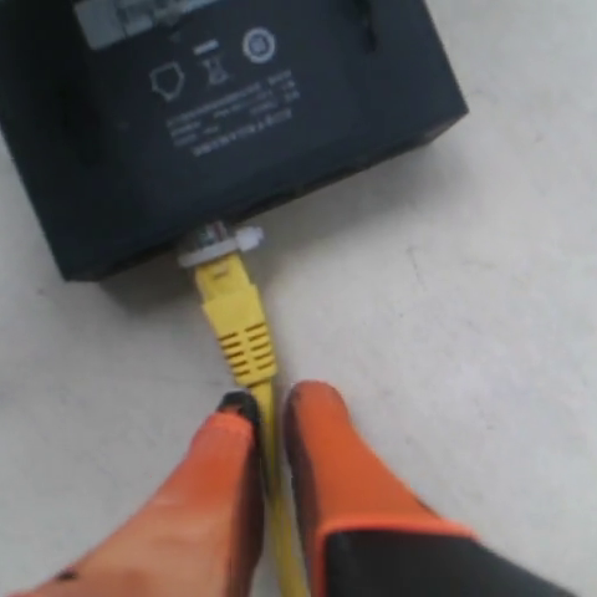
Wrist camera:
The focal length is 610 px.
Compute the x-y correction (tool frame, no approach) needed to point the gripper at the box @ (208, 113). I need it in centimetres. Tell me briefly.
Answer:
Slide 1.2 cm to the left and 6.2 cm up.
Is the box @ (208, 113) still farther away than 2 cm along the line the tool tip is pointing? (yes/no)
Answer:
No
